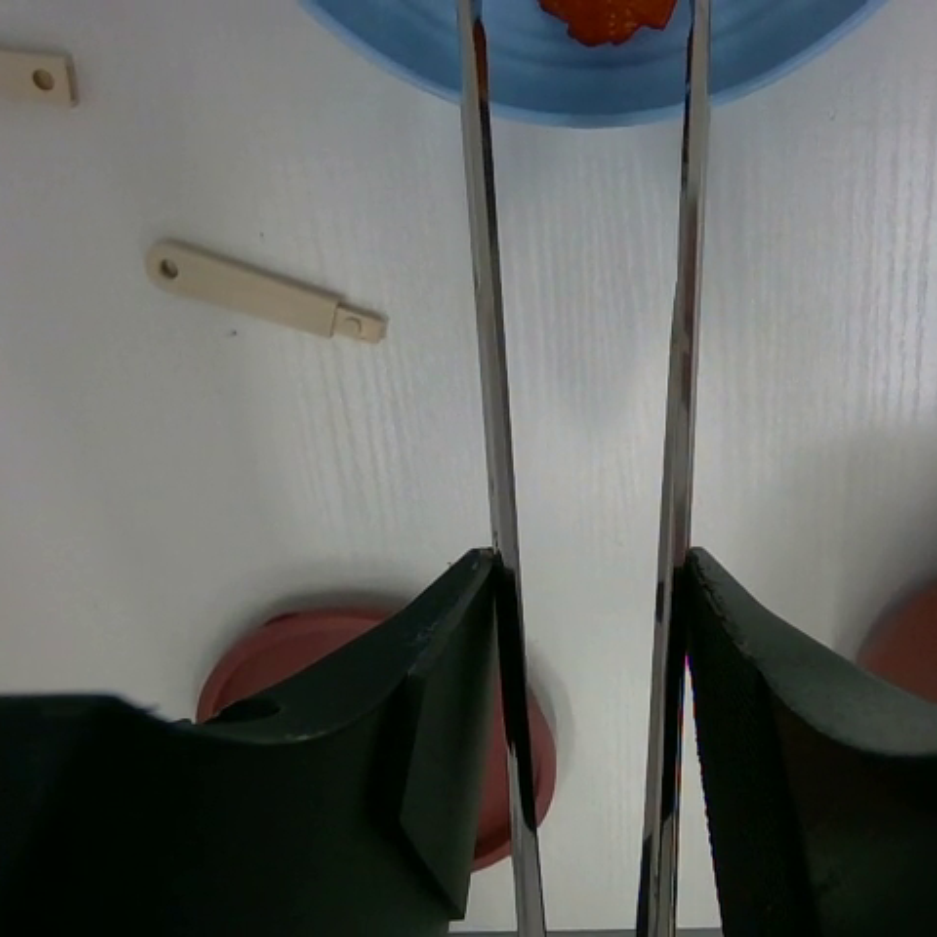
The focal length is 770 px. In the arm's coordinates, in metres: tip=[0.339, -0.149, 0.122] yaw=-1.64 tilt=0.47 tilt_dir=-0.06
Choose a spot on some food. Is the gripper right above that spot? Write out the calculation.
Food: at (608, 28)
Spot straight below the gripper: (592, 400)
Gap right in the picture ≈ 0.005 m
Gap up in the picture ≈ 0.105 m
Picture right, in the arm's axes = (cos(yaw), sin(yaw)) = (cos(-1.64), sin(-1.64)) = (-0.069, -0.998)
Picture up, in the arm's axes = (-sin(yaw), cos(yaw)) = (0.998, -0.069)
Move = gap right * picture right + gap up * picture up = 0.005 * (-0.069, -0.998) + 0.105 * (0.998, -0.069) = (0.104, -0.012) m
Target = tip + move = (0.339, -0.149) + (0.104, -0.012) = (0.443, -0.161) m
Length of the move = sqrt(0.104^2 + (-0.012)^2) = 0.105 m
Lined up (within 0.02 m)? 0.105 >= 0.02, so no
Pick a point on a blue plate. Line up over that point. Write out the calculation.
Blue plate: at (547, 79)
Spot straight below the gripper: (592, 400)
Gap right in the picture ≈ -0.010 m
Gap up in the picture ≈ 0.093 m
Picture right, in the arm's axes = (cos(yaw), sin(yaw)) = (cos(-1.64), sin(-1.64)) = (-0.069, -0.998)
Picture up, in the arm's axes = (-sin(yaw), cos(yaw)) = (0.998, -0.069)
Move = gap right * picture right + gap up * picture up = -0.010 * (-0.069, -0.998) + 0.093 * (0.998, -0.069) = (0.094, 0.004) m
Target = tip + move = (0.339, -0.149) + (0.094, 0.004) = (0.433, -0.145) m
Length of the move = sqrt(0.094^2 + 0.004^2) = 0.094 m
Lined up before the move (within 0.02 m)? 0.094 >= 0.02, so no
